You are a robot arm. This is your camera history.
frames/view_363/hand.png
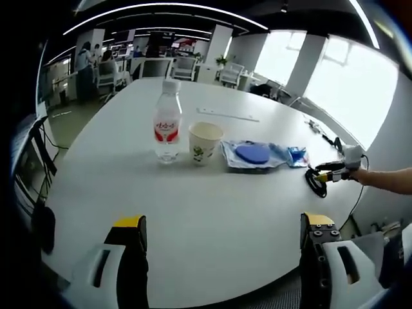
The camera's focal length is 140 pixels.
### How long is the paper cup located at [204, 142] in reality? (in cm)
about 9.1 centimeters

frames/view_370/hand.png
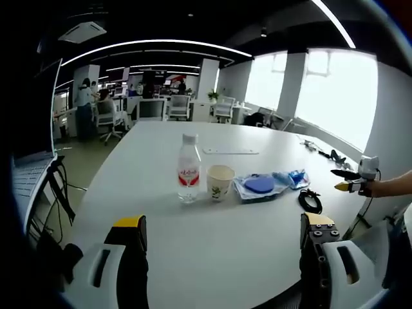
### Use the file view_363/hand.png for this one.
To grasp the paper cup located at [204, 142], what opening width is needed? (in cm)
about 6.1 centimeters

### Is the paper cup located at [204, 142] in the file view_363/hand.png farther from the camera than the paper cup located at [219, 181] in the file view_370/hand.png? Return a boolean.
false

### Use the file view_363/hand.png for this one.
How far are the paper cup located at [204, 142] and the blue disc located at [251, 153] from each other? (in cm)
about 16.9 centimeters

